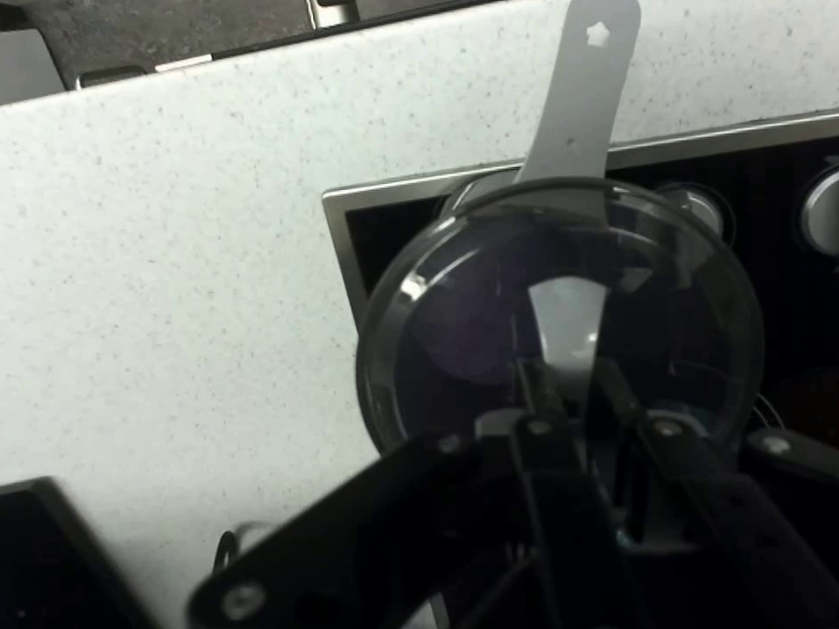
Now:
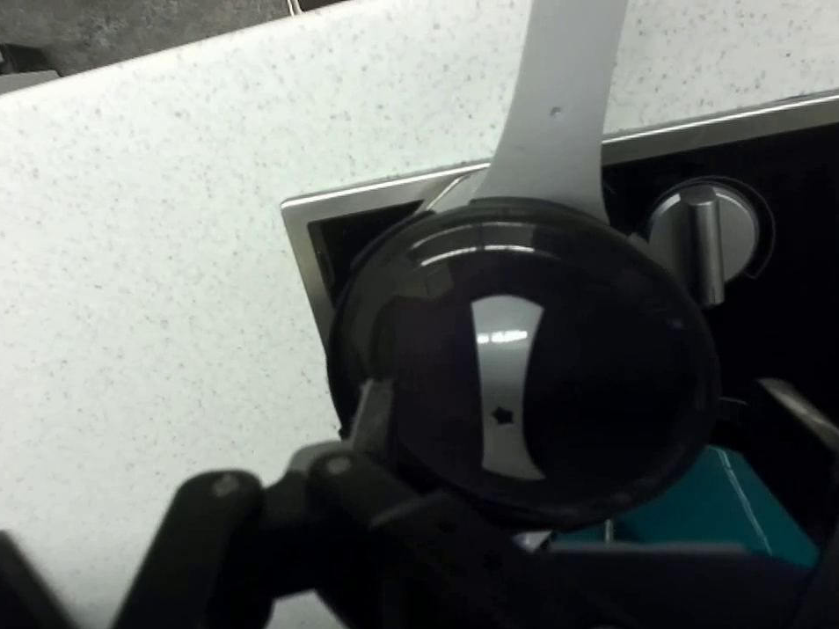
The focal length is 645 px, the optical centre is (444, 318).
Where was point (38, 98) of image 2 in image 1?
[105, 96]
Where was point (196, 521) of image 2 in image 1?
on the gripper
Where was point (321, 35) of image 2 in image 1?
[363, 53]
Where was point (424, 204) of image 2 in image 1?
[450, 200]
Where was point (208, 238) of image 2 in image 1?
[254, 222]
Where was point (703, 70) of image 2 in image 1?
[682, 96]
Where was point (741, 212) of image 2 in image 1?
[708, 212]
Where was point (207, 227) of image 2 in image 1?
[254, 212]
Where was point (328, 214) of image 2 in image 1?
[363, 204]
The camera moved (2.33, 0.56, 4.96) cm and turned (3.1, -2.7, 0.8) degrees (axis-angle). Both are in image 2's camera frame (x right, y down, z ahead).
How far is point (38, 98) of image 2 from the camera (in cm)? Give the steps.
Same point in image 1: (105, 96)
Lens distortion: small
Without the rotation = (105, 96) rotated by (-3.1, 2.7, -0.8) degrees = (145, 143)
Parallax in x = 145 - 38 = 107 px
Pixels from centre = 145 - 444 = -299 px
Depth = (focal length * move right - pixels from centre * move ahead) / parallax = (645 * 2.33 - (-299) * 4.96) / 107 = (1502.85 - (-1483.04)) / 107 = 2985.89 / 107 = 27.9 cm
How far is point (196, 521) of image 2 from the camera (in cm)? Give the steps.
Same point in image 1: it moves with the camera, so can't triangulate
Depth by eye: about 10.0 cm
